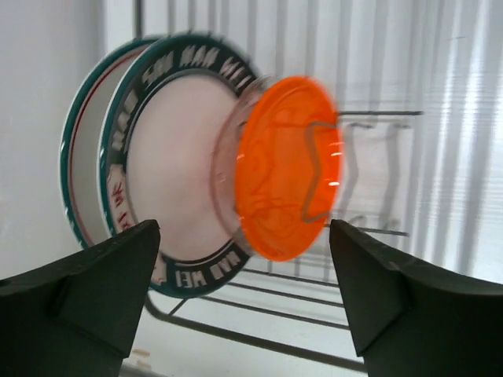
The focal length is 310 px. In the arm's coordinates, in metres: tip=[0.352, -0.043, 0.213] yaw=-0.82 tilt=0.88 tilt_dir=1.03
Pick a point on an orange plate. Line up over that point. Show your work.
Orange plate: pixel (275, 177)
Where the gripper would land: (283, 207)
Gap right in the picture: about -0.004 m
Gap up in the picture: about 0.023 m
Picture right, in the arm's axes = (cos(yaw), sin(yaw)) = (cos(-0.82), sin(-0.82)) = (0.682, -0.731)
Picture up, in the arm's axes = (-sin(yaw), cos(yaw)) = (0.731, 0.682)
Move = gap right * picture right + gap up * picture up = -0.004 * (0.682, -0.731) + 0.023 * (0.731, 0.682) = (0.014, 0.019) m
Target = tip + move = (0.352, -0.043) + (0.014, 0.019) = (0.366, -0.024) m
Length of the move = sqrt(0.014^2 + 0.019^2) = 0.024 m
Already lined up (within 0.02 m)? 0.024 >= 0.02, so no
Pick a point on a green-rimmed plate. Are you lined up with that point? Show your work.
Green-rimmed plate: pixel (175, 97)
Where the gripper would land: (283, 207)
Gap right in the picture: about -0.067 m
Gap up in the picture: about 0.079 m
Picture right, in the arm's axes = (cos(yaw), sin(yaw)) = (cos(-0.82), sin(-0.82)) = (0.682, -0.731)
Picture up, in the arm's axes = (-sin(yaw), cos(yaw)) = (0.731, 0.682)
Move = gap right * picture right + gap up * picture up = -0.067 * (0.682, -0.731) + 0.079 * (0.731, 0.682) = (0.012, 0.103) m
Target = tip + move = (0.352, -0.043) + (0.012, 0.103) = (0.364, 0.060) m
Length of the move = sqrt(0.012^2 + 0.103^2) = 0.104 m
Lined up (within 0.02 m)? 0.104 >= 0.02, so no
